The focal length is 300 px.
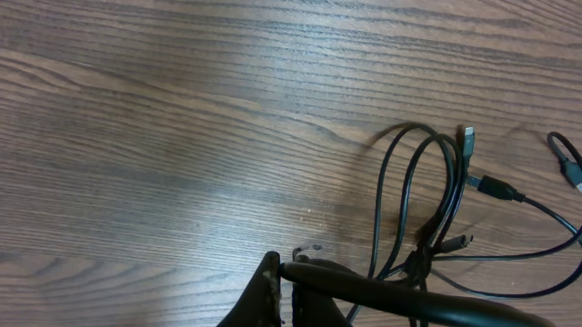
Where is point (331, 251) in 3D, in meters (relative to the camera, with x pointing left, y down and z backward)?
(-0.039, 0.086, -0.294)

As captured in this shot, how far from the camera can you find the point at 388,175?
275 mm

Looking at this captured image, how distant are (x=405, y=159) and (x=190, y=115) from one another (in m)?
0.191

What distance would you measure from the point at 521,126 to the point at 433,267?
170mm

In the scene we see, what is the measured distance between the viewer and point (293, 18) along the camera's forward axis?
0.216 metres

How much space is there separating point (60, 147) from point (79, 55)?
2.76 inches

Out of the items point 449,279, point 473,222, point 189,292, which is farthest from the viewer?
point 449,279

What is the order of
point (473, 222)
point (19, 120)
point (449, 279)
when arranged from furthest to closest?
point (449, 279) > point (473, 222) > point (19, 120)

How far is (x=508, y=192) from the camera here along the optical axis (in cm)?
29.9

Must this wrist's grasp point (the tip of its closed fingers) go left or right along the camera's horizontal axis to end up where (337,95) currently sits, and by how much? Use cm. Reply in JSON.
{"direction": "right", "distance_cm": 3.8}

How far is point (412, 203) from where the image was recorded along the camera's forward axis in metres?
0.290

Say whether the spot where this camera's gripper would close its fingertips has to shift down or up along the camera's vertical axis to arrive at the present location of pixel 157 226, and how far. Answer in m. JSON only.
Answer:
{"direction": "down", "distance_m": 0.020}

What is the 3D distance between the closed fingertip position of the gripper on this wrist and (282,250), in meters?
0.195

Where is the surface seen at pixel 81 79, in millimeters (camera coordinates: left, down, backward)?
(148, -60, -206)

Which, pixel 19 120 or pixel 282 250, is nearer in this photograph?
pixel 19 120

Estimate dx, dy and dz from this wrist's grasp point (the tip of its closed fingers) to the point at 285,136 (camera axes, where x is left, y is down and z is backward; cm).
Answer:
(0.5, -5.7, -15.0)

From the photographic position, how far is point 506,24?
0.245m

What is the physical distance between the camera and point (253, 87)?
0.228 metres

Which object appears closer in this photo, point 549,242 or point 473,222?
point 473,222

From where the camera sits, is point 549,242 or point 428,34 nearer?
point 428,34

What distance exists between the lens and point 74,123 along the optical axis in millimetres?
215

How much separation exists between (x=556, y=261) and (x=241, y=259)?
37.8 cm

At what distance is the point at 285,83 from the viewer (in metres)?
0.231

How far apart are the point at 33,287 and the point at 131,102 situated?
0.621 ft

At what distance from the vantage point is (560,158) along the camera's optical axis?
0.991ft

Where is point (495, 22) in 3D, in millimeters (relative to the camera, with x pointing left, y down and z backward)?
(-168, -118, -242)

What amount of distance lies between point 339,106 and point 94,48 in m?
0.184
